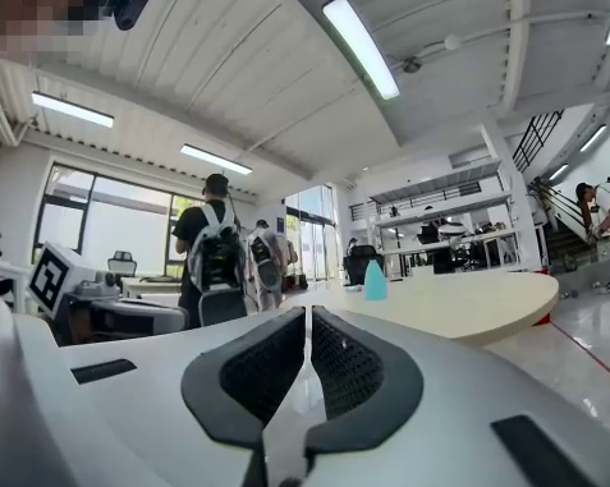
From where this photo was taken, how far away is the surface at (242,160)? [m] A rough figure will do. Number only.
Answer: 3.4
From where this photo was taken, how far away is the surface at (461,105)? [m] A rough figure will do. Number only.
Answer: 1.9
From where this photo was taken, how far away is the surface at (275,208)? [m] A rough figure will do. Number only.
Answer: 5.9
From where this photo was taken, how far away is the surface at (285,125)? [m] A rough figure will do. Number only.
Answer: 2.5
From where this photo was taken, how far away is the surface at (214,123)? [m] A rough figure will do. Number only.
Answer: 2.3
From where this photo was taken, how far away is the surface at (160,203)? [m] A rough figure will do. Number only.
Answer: 3.6
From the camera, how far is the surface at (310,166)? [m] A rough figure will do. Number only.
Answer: 3.8
